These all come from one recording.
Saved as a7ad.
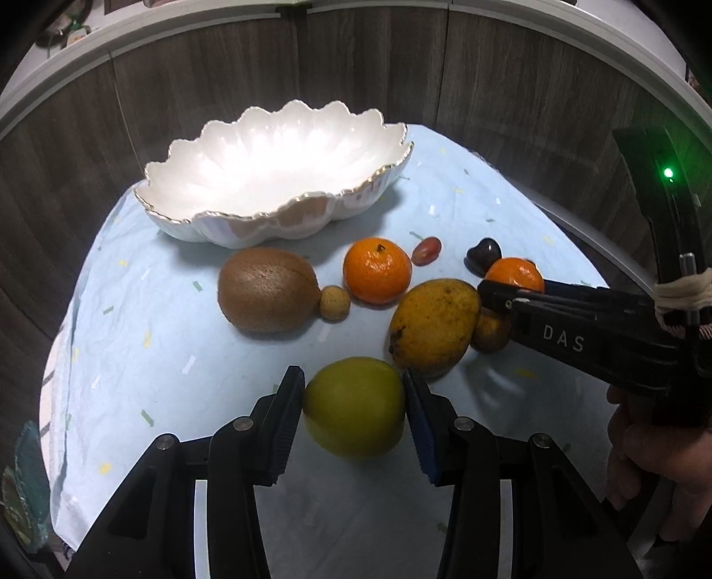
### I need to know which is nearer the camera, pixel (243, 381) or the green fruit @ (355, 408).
The green fruit @ (355, 408) is the nearer one.

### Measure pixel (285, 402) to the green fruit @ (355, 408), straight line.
It comes to 25 millimeters.

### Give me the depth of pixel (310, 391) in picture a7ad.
The camera is 107 millimeters from pixel (310, 391) in picture a7ad.

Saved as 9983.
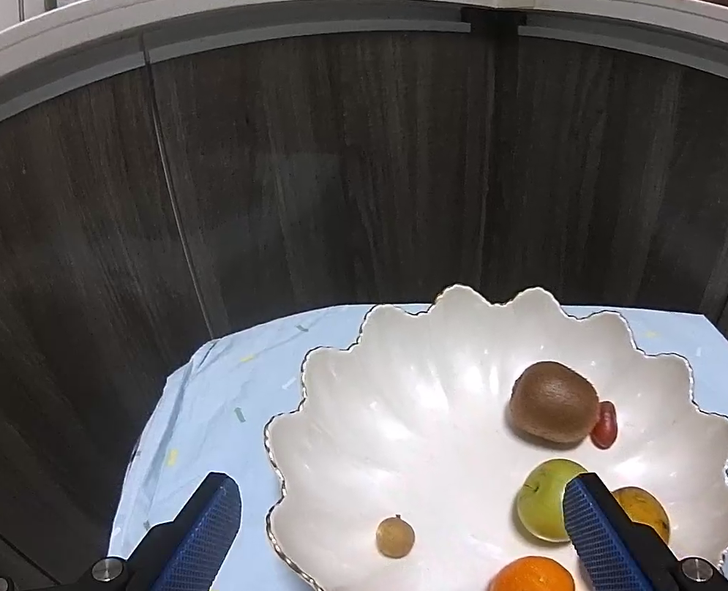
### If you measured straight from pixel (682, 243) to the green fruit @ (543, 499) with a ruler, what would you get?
~381 millimeters

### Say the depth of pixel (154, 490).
Looks like 268 millimeters.

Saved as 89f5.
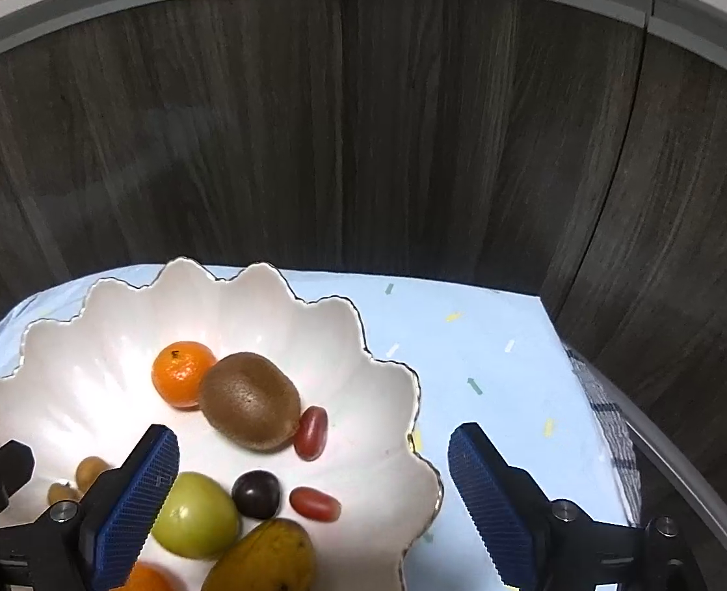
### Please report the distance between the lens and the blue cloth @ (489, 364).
296 millimeters, roughly.

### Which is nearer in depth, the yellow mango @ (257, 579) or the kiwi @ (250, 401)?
The nearer one is the yellow mango.

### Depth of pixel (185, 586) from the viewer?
It's roughly 161 millimeters from the lens.

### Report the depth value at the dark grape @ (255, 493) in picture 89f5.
Close to 189 millimeters.

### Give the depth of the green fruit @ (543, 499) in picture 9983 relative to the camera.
208 millimeters.

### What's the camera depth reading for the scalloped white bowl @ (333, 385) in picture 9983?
It's about 284 millimeters away.

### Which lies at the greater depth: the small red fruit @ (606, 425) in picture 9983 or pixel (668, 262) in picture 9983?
Pixel (668, 262) in picture 9983 is farther.

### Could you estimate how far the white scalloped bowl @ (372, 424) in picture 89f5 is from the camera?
Somewhere near 218 millimeters.

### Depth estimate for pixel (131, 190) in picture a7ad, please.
The depth is 304 millimeters.

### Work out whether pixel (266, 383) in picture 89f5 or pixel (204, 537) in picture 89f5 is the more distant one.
Farther: pixel (266, 383) in picture 89f5

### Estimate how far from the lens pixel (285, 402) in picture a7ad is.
The camera is 89 millimeters from pixel (285, 402) in picture a7ad.

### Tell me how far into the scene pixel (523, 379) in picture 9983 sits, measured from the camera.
About 277 millimeters from the camera.

